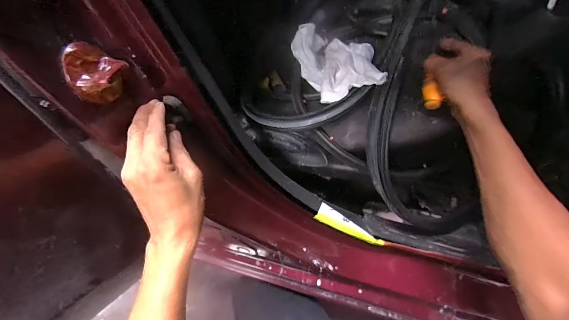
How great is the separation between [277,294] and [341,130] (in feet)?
1.137

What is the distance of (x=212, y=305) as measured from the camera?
2.668ft

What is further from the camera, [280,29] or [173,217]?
[280,29]

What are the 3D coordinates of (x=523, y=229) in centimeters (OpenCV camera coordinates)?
(28.2, 8.2, 31.9)

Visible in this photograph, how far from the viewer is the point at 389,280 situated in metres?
0.515

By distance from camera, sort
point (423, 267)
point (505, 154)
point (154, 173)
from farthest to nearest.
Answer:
point (423, 267)
point (505, 154)
point (154, 173)

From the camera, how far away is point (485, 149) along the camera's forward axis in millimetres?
356

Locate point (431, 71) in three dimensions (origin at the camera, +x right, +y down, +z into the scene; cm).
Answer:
(22.7, -13.6, 41.5)

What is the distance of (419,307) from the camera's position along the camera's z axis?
1.656 ft

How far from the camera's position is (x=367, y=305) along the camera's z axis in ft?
1.711

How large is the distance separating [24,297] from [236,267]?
325 mm

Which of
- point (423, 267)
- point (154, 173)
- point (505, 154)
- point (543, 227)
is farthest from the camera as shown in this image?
point (423, 267)

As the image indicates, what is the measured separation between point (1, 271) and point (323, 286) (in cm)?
47.7

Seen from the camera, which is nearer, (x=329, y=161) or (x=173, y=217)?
(x=173, y=217)

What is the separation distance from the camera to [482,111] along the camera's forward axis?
1.176 feet

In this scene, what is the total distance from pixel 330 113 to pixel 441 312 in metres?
0.414

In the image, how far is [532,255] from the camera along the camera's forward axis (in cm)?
30.8

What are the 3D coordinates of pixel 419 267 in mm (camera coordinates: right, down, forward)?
(251, 200, 504)

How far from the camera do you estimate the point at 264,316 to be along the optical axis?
0.527 metres

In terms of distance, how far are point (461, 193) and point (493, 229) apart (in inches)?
10.43

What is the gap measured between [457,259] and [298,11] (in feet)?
2.196

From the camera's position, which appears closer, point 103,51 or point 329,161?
point 103,51

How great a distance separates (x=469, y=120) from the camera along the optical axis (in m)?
0.371
